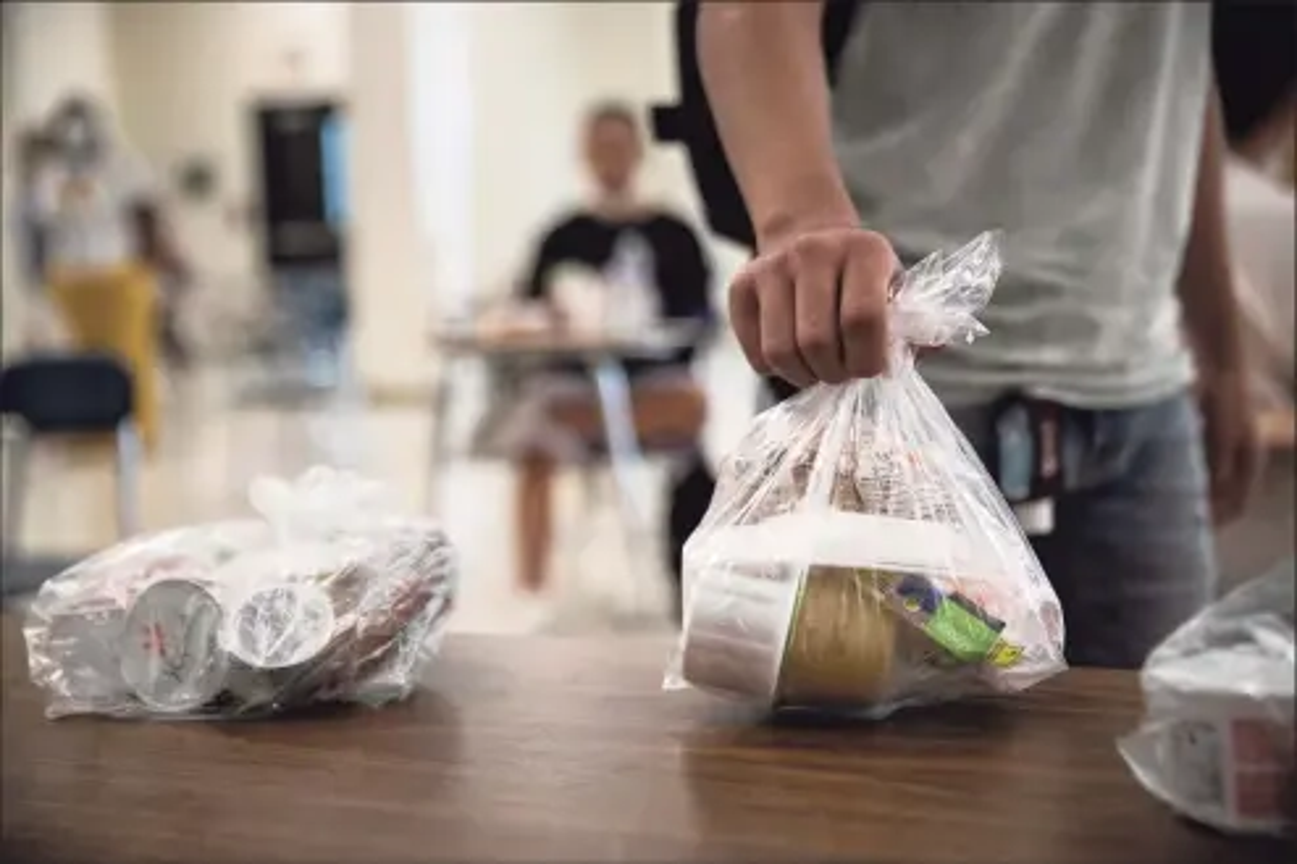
Operator: Tell me the width of the clear plastic bag seen at column 867, row 539 in the real world. [centimetres] Don't use digits.
Robot: twenty-one centimetres
Operator: Can the hand, opened 4 centimetres, get around the can with label seen at column 174, row 647? Yes or no?
Robot: no
Operator: What distance separates the clear plastic bag seen at column 867, row 539 from the can with label seen at column 174, row 647? [centimetres] Don't use digits.
Robot: forty-three centimetres
